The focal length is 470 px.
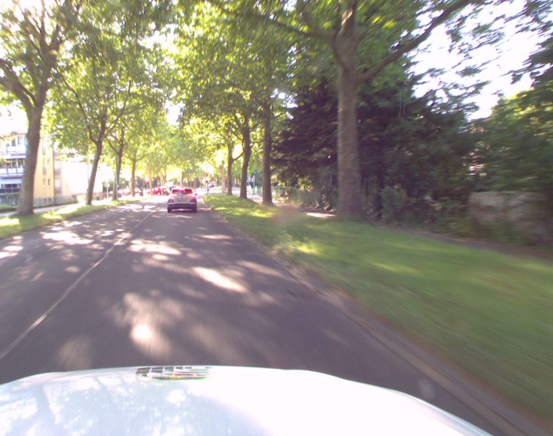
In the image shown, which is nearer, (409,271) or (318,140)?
(409,271)

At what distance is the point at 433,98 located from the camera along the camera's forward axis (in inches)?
1047

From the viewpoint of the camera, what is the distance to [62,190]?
63.0 m

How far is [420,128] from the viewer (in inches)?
995

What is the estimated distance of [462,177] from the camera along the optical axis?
23.4m

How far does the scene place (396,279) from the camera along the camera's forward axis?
713 cm

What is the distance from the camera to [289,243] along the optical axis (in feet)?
34.9

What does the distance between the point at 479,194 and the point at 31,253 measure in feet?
54.8

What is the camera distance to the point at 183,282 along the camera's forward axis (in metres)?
7.32

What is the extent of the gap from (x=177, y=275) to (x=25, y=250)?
5188 mm

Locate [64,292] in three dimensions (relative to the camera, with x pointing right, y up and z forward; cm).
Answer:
(-310, -108, 639)

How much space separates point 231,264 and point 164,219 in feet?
41.5

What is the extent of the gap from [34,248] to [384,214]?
18956 mm

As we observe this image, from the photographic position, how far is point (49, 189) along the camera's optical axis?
199 feet

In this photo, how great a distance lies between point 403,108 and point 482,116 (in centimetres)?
402

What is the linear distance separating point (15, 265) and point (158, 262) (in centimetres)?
283

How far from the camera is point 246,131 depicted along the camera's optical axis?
45668 millimetres

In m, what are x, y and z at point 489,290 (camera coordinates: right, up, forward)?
(2.43, -0.84, 6.50)

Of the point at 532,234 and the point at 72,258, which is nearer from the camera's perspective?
the point at 72,258

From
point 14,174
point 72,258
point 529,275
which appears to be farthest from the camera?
point 14,174

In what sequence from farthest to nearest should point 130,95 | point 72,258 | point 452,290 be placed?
point 130,95, point 72,258, point 452,290

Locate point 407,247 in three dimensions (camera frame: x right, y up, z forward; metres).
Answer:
(2.38, -0.54, 10.10)

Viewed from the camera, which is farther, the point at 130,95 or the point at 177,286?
the point at 130,95
